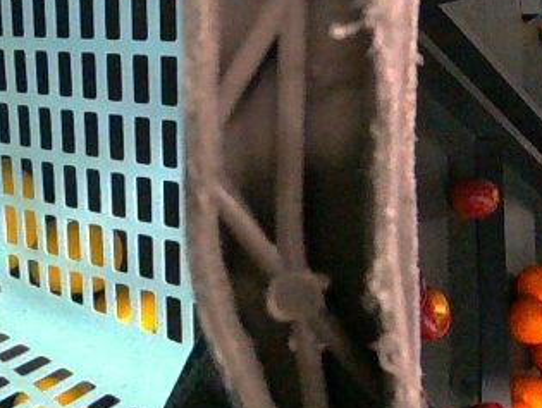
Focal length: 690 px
further back: point 19,269 or point 0,384 - point 19,269
measured depth of point 148,198 - 305mm
point 147,312 z distance from camera - 323mm
point 159,190 depth value - 298mm
estimated depth of point 90,234 - 328mm
